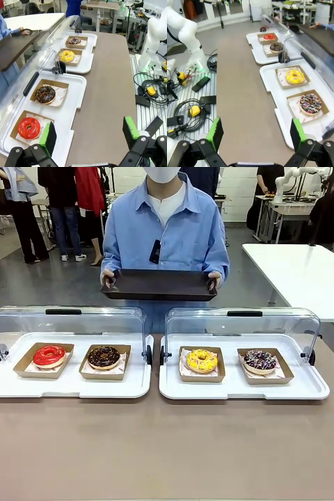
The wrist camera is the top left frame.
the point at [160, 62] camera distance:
35 in
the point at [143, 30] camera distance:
84 in
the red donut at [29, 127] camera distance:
17 in
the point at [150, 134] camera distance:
22 in
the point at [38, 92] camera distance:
21 in
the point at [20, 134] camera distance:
16 in
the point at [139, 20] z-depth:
75 in
